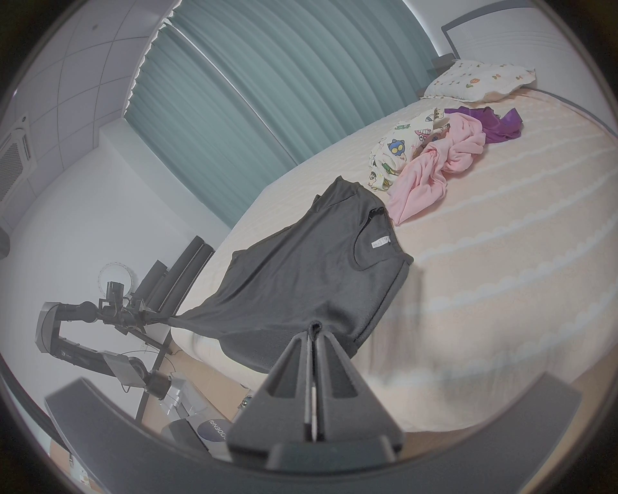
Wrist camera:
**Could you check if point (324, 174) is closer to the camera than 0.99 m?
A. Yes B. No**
A. Yes

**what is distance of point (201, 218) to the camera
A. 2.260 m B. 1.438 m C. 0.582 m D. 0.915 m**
A. 2.260 m

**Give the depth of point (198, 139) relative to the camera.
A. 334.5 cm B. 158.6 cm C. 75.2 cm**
B. 158.6 cm

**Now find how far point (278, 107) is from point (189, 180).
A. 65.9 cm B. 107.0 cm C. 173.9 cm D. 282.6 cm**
C. 173.9 cm

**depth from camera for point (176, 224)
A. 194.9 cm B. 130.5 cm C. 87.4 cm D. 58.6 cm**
A. 194.9 cm

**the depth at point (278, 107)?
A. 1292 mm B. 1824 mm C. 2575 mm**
A. 1292 mm

